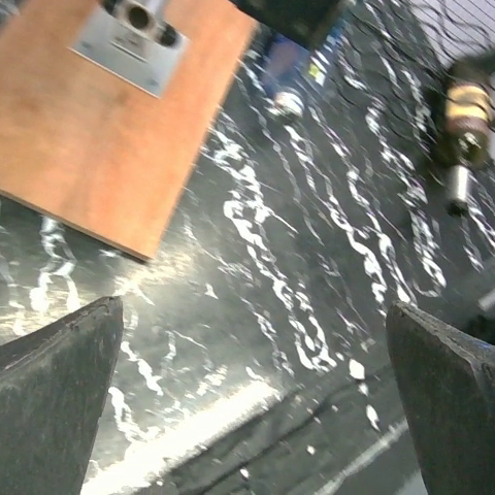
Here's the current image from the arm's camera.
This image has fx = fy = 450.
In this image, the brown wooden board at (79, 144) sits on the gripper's left.
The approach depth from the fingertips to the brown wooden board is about 27.2 cm.
